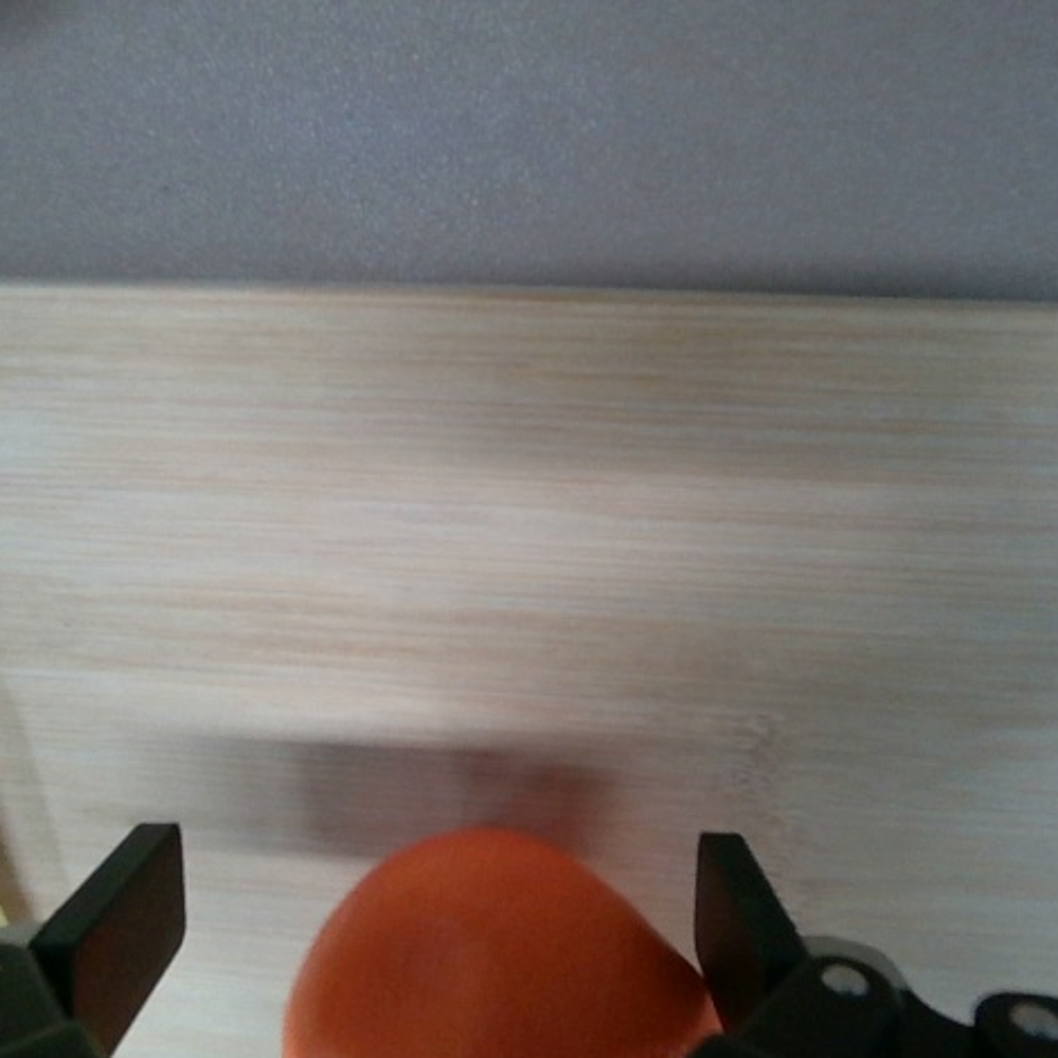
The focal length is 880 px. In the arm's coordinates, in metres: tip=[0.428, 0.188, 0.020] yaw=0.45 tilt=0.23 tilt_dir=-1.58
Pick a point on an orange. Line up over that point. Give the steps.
Orange: at (489, 969)
Going straight down, the gripper lands at: (440, 879)
Error right in the image ≈ 0.013 m
Error up in the image ≈ 0.011 m, after correcting for the viewing angle (in raw pixels, the point is below the landing spot)
Image right, in the arm's axes = (cos(yaw), sin(yaw)) = (cos(0.45), sin(0.45)) = (0.900, 0.435)
Image up, in the arm's axes = (-sin(yaw), cos(yaw)) = (-0.435, 0.900)
Move = error right * image right + error up * image up = 0.013 * (0.900, 0.435) + 0.011 * (-0.435, 0.900) = (0.007, 0.016) m
New position = tip + move = (0.428, 0.188) + (0.007, 0.016) = (0.435, 0.204) m
Length of the move = sqrt(0.007^2 + 0.016^2) = 0.017 m
Already lined up (within 0.02 m)? 0.017 < 0.02, so yes
